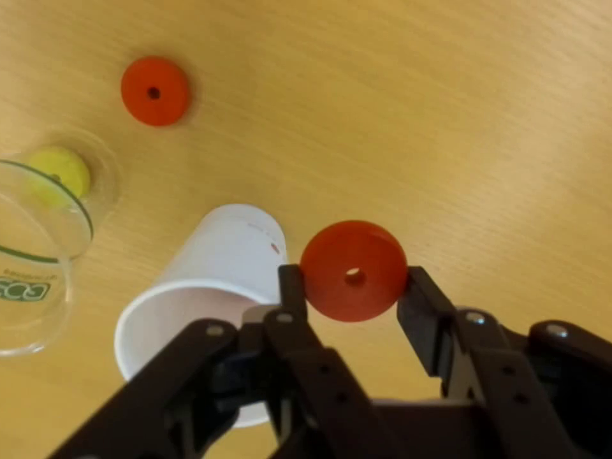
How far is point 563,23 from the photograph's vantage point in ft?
0.804

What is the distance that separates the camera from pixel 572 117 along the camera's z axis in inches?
10.54

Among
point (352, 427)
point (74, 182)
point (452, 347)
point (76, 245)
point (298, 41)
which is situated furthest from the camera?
point (74, 182)

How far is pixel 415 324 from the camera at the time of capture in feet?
0.508

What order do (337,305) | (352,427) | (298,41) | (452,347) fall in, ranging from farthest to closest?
(298,41)
(337,305)
(452,347)
(352,427)

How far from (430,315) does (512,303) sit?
21.5cm

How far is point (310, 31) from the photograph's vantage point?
0.804ft

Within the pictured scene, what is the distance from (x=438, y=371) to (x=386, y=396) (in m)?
0.252

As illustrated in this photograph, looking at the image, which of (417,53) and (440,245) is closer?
(417,53)

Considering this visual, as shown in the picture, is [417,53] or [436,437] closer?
[436,437]

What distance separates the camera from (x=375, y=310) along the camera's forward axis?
15.8 cm

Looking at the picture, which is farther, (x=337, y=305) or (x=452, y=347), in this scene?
(x=337, y=305)

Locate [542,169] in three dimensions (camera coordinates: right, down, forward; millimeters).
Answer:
(135, -34, 282)

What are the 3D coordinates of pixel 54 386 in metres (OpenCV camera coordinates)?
(-0.209, 0.131, 0.373)

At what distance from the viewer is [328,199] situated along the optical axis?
0.291 m

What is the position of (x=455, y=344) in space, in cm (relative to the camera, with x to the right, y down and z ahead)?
(3.7, 2.9, 12.1)

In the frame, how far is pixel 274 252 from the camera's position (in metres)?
0.253

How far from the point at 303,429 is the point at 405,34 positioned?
0.217 meters

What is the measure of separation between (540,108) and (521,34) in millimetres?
41

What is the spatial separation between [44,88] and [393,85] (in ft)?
0.645

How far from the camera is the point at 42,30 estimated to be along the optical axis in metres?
0.242

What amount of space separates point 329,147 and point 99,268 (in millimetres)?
179

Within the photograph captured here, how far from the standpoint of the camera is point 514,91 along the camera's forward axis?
261 millimetres
